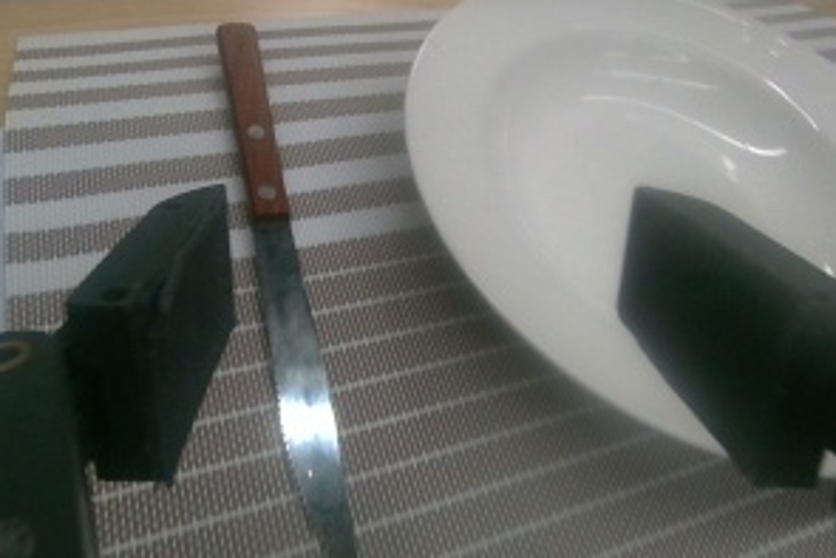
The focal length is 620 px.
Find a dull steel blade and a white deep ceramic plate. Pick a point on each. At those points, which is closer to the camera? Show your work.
Dull steel blade: pixel (279, 262), depth ≈ 20.3 cm
White deep ceramic plate: pixel (670, 145), depth ≈ 25.8 cm
Compare the depths: 20.3 < 25.8
Closer to the camera: dull steel blade
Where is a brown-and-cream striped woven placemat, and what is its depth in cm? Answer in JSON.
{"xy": [120, 145], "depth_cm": 22.3}
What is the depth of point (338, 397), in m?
0.185
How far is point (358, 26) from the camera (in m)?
0.307
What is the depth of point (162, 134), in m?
0.230
